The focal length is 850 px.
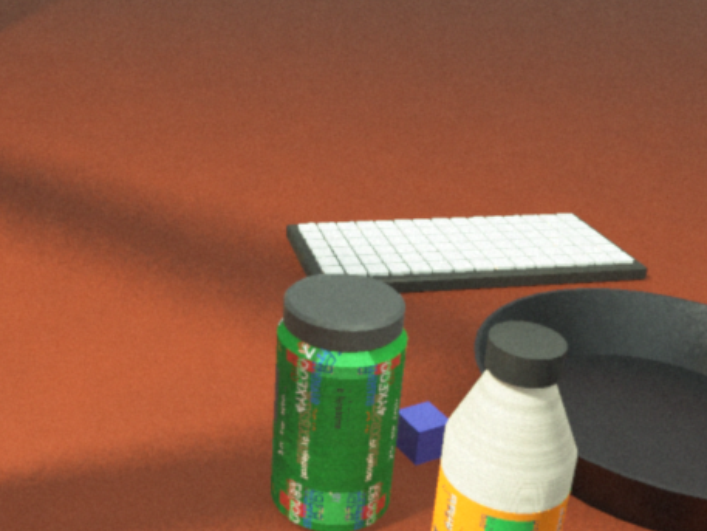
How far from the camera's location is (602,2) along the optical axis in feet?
8.833

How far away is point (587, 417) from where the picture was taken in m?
0.569

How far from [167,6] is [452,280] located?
5.421 ft

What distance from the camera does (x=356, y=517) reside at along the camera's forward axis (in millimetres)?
447

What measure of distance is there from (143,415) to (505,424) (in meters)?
0.277

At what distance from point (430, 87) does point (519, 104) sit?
15.9cm

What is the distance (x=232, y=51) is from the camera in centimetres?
163.5

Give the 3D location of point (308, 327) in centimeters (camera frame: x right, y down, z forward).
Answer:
(-2.2, 2.9, 40.5)

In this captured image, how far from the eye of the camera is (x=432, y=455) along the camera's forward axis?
518 millimetres

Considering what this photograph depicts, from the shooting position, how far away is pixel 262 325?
2.139ft

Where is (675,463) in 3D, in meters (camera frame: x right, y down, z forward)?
(0.192, 0.118, 0.531)

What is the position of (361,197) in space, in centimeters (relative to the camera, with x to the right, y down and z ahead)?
(0.8, -7.4, 92.9)

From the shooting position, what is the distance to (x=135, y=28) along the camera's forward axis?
1.812 m

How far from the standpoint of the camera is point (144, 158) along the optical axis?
100.1 centimetres

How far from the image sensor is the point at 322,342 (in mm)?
405
